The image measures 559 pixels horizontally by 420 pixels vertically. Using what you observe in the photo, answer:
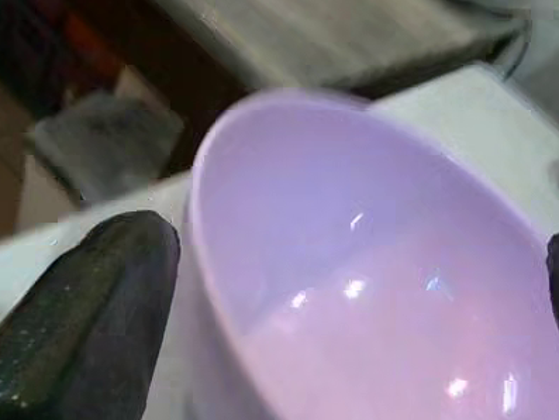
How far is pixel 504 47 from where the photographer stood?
767 mm

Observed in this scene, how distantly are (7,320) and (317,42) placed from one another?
1.155ft

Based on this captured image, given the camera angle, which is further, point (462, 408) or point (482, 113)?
point (482, 113)

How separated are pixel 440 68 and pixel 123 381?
510 millimetres

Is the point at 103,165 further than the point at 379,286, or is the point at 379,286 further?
the point at 103,165

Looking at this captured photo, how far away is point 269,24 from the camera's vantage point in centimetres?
37.2

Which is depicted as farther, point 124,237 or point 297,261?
point 297,261

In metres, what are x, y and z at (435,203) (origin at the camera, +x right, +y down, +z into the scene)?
(0.055, -0.002, 0.199)

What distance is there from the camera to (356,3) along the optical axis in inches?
19.58

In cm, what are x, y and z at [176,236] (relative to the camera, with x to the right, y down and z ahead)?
(-1.8, 0.5, 10.4)

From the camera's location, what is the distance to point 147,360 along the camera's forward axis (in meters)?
0.090

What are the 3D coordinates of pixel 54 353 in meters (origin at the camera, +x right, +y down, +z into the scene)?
(-0.024, 0.015, 0.062)

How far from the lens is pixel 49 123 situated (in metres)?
0.884

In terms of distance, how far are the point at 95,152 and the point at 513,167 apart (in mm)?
644

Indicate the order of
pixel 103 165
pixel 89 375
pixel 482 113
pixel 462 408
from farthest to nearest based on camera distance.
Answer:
1. pixel 103 165
2. pixel 482 113
3. pixel 462 408
4. pixel 89 375

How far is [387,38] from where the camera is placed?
0.474 m

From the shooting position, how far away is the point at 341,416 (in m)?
0.180

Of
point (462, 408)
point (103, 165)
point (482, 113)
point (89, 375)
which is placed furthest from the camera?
point (103, 165)

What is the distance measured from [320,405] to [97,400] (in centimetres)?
12.3

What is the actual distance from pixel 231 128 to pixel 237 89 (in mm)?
201

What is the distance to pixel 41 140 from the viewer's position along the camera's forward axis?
0.863m

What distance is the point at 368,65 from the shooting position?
1.347 feet

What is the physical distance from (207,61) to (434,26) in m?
0.316
